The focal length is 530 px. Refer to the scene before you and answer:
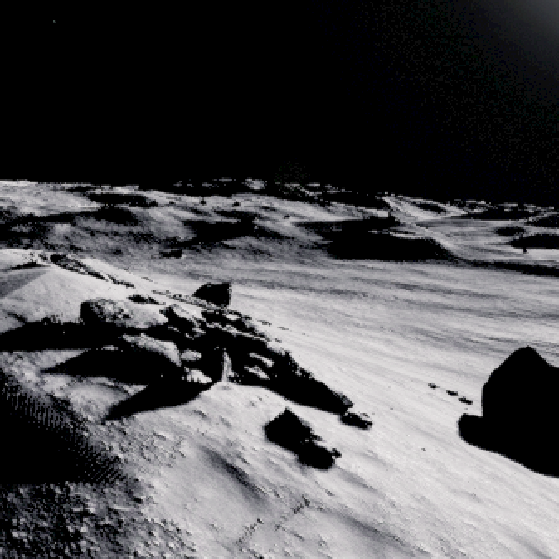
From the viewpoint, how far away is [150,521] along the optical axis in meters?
5.19

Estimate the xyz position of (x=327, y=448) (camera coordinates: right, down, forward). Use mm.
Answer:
(610, 2455, 7947)

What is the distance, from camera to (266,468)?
23.1 feet

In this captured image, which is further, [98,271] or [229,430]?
[98,271]

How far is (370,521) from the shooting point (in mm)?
6756

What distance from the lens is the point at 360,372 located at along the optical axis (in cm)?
1763

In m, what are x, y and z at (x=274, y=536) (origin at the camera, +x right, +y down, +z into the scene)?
(-0.10, 2.71, 5.72)

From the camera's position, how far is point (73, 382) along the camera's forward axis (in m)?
7.71

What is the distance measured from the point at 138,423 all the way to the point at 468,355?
43.1 meters

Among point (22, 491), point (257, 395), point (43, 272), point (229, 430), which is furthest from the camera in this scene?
point (43, 272)

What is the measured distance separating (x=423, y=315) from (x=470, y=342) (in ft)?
45.7

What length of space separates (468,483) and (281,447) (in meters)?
3.33

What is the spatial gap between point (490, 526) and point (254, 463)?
331cm

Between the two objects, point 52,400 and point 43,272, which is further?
point 43,272

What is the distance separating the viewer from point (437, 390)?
72.0 ft

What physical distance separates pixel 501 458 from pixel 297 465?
591 cm

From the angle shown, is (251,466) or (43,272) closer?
(251,466)

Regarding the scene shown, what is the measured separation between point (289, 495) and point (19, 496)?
3.15 m

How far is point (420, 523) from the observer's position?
718 cm

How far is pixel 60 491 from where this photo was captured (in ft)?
17.9

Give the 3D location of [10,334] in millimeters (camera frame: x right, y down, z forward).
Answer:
(-4894, 1043, 8957)

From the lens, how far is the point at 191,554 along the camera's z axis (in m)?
4.98

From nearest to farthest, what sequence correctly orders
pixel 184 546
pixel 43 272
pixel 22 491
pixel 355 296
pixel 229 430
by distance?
1. pixel 184 546
2. pixel 22 491
3. pixel 229 430
4. pixel 43 272
5. pixel 355 296
